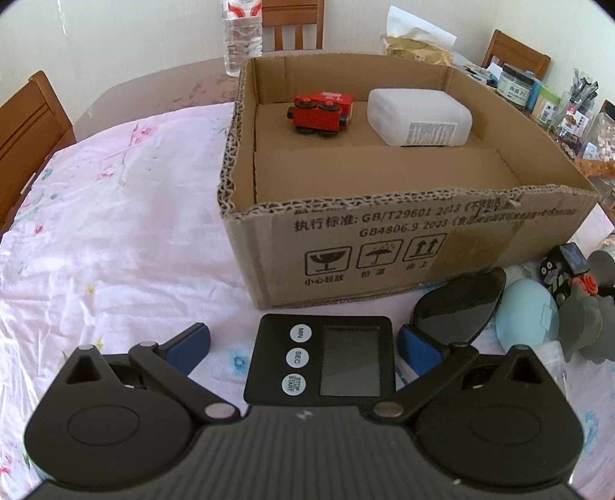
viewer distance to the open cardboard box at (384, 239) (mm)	117
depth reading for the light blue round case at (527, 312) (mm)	132
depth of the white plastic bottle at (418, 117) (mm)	205
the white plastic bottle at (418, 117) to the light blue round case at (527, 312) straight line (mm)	171
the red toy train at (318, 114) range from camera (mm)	224
